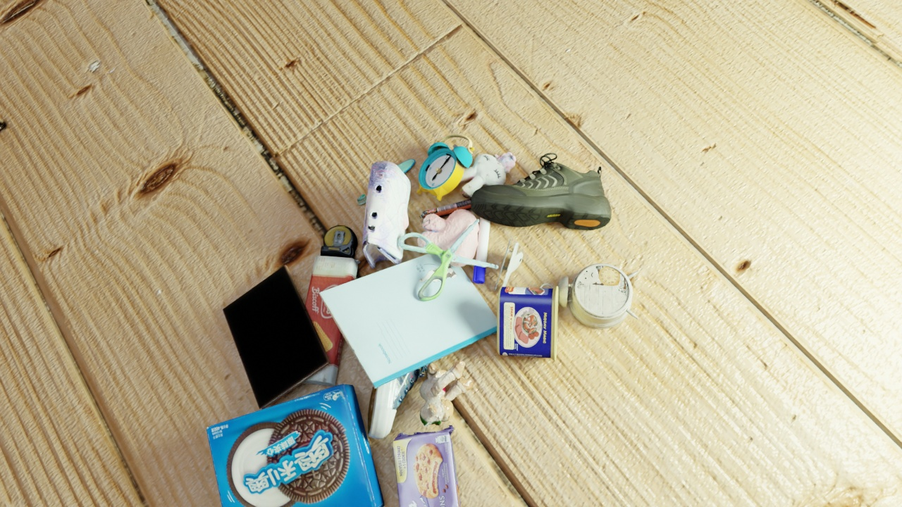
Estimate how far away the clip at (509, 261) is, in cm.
109.7
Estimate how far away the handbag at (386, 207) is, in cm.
111.4
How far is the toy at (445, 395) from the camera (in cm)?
100.8
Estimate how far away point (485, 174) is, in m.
1.15
